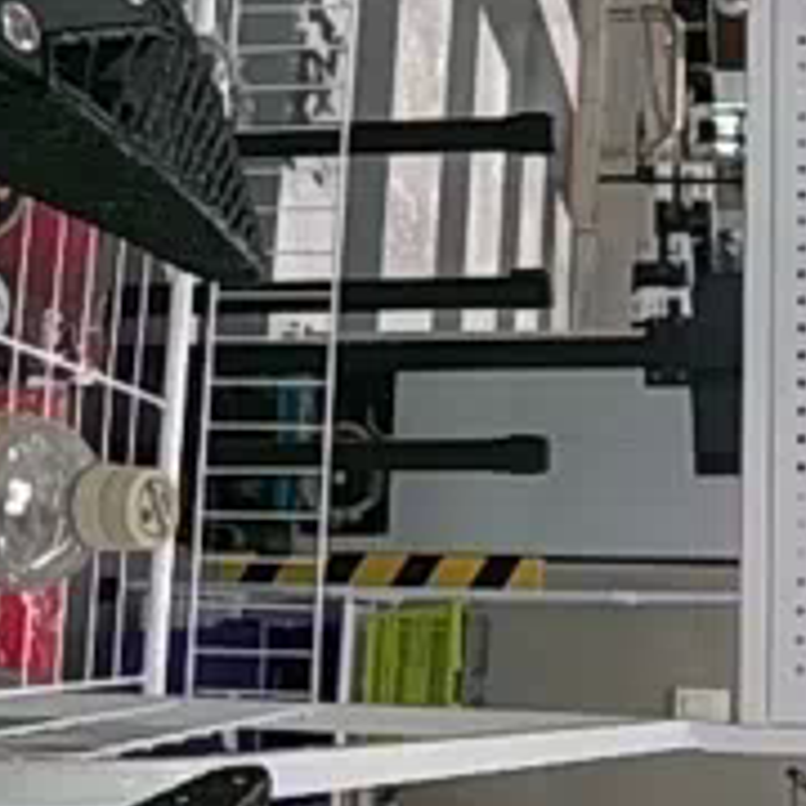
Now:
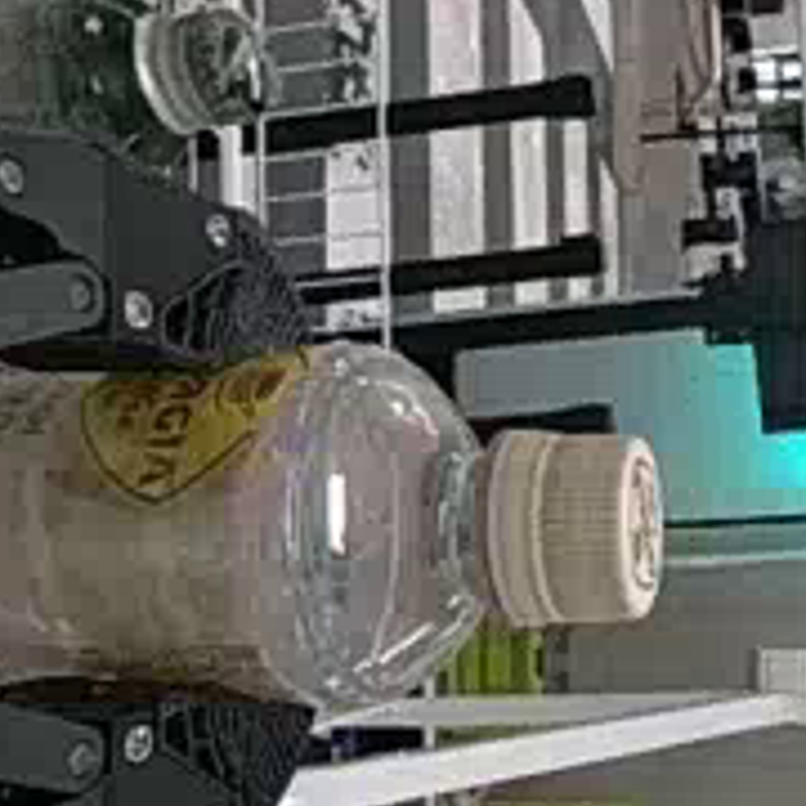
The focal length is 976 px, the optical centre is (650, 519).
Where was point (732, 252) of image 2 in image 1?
[680, 297]
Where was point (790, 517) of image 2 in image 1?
[718, 559]
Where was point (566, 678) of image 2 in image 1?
[482, 696]
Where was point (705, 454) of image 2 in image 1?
[638, 491]
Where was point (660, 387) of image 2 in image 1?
[597, 423]
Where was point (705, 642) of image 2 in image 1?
[625, 678]
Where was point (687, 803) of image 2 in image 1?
out of view
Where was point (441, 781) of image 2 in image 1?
[351, 776]
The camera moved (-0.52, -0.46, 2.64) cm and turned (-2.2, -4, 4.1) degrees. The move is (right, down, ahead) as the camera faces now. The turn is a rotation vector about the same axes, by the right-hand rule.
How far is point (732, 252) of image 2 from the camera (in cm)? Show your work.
In image 1: (680, 297)
Lens distortion: small
Corrected for the turn = (680, 297) rotated by (2.2, 4, -4.1) degrees = (731, 252)
Disparity in x = 731 - 732 = -1 px, too small to triangulate
Depth by eye: about 855.5 cm
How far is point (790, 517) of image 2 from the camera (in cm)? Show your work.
In image 1: (718, 559)
Lens distortion: small
Corrected for the turn = (718, 559) rotated by (2.2, 4, -4.1) degrees = (788, 514)
Disparity in y = 514 - 517 = -3 px, too small to triangulate
Depth by eye: about 213.7 cm
